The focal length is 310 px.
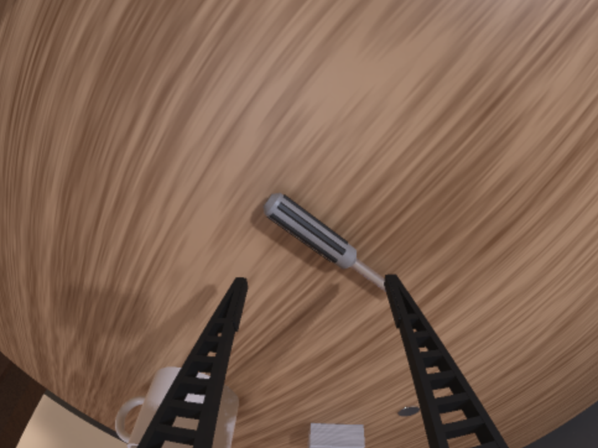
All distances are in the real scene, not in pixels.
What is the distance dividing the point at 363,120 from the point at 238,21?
0.075 metres

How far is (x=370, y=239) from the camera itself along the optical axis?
0.166 metres

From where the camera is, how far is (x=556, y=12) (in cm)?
9.0

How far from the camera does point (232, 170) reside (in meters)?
0.152

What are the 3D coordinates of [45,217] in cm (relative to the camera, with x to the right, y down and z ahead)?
(-19.4, -0.5, 17.8)

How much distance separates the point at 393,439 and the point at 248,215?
1.140 ft

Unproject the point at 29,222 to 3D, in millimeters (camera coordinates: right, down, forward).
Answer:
(-221, -2, 183)

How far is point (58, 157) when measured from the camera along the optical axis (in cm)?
15.4

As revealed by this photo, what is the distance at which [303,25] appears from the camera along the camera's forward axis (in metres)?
0.115

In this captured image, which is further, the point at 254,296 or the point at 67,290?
the point at 67,290

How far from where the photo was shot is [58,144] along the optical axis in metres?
0.149

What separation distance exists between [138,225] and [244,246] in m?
0.070

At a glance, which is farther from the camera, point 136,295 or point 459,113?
point 136,295

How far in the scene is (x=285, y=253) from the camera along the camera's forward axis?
17.4 centimetres

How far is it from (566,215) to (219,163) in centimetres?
21.6

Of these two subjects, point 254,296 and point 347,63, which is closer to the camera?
point 347,63

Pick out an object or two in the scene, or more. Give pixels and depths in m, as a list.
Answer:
- screwdriver (316, 235): 0.151 m
- coin (409, 411): 0.262 m
- block (336, 439): 0.266 m

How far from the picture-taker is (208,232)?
0.563 ft
